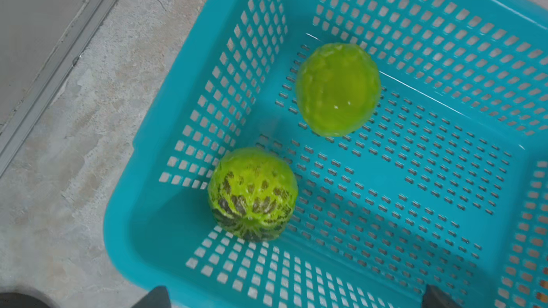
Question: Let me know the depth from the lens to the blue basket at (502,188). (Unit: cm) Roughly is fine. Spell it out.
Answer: Twenty-seven centimetres

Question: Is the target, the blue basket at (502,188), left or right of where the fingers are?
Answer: Right

